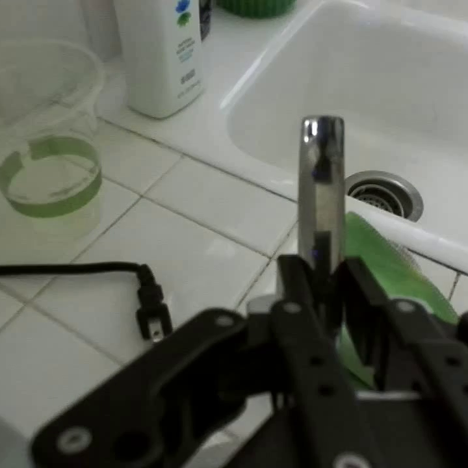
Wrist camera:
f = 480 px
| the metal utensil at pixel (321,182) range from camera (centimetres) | 16 |
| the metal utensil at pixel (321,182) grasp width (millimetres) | 16 |
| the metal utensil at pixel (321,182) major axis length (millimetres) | 55 |
